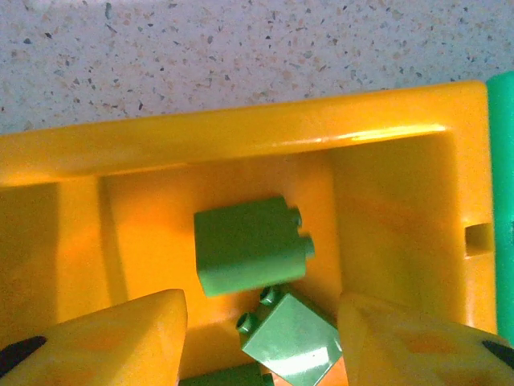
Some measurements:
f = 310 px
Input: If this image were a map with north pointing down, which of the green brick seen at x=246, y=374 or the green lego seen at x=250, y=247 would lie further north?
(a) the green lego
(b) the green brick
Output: b
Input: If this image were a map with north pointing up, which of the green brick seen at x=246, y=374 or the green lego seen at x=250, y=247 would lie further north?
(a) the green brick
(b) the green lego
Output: b
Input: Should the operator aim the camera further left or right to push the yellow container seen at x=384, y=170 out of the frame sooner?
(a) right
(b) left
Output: b
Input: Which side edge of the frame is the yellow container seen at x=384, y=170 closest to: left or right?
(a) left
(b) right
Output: b
